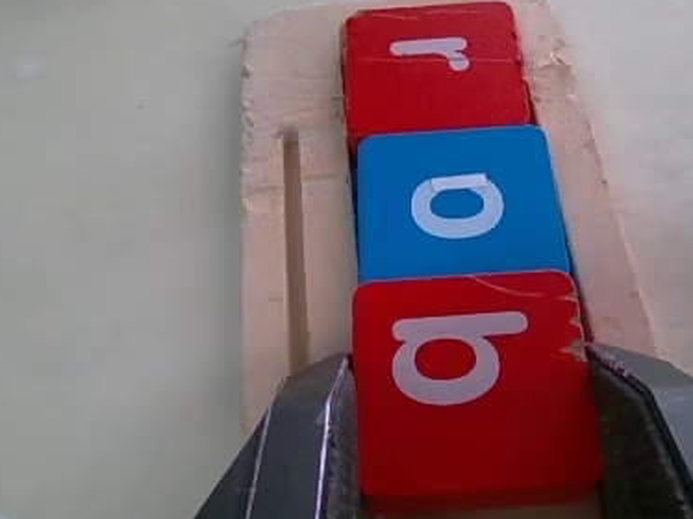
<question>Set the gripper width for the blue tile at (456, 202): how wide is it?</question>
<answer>Approximately 3 cm.</answer>
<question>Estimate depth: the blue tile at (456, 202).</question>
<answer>Approximately 11 cm.</answer>
